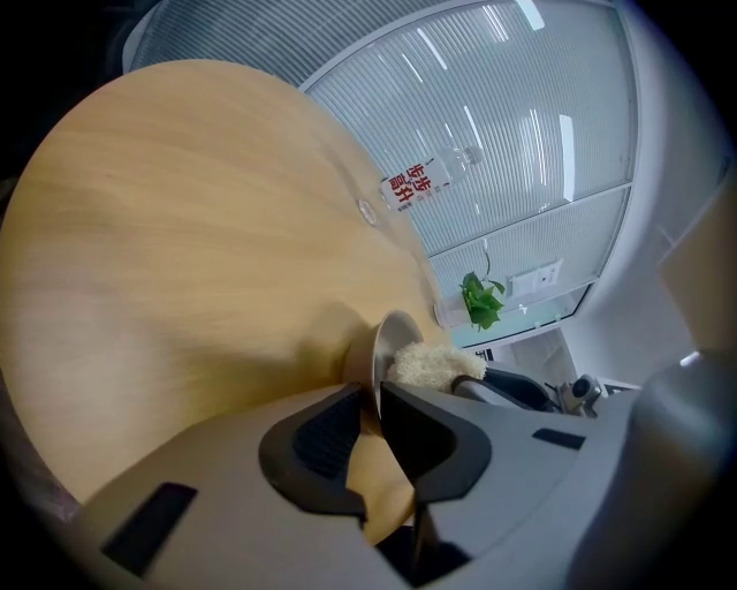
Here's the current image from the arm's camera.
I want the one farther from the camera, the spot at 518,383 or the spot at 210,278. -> It's the spot at 518,383.
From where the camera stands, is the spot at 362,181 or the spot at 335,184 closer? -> That's the spot at 335,184.
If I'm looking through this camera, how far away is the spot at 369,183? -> Maybe 421 mm.
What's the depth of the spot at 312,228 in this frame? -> Somewhere near 176 mm.
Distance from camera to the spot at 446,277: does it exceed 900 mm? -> yes
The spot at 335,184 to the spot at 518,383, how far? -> ~352 mm
